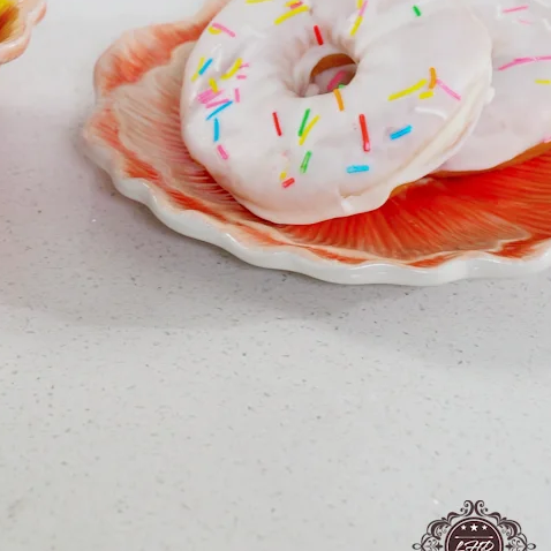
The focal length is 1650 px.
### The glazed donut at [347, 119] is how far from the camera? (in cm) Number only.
48.9

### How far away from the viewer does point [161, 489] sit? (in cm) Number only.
43.3

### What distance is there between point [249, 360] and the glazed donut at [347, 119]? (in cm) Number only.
7.7

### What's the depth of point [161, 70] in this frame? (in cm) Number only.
56.4

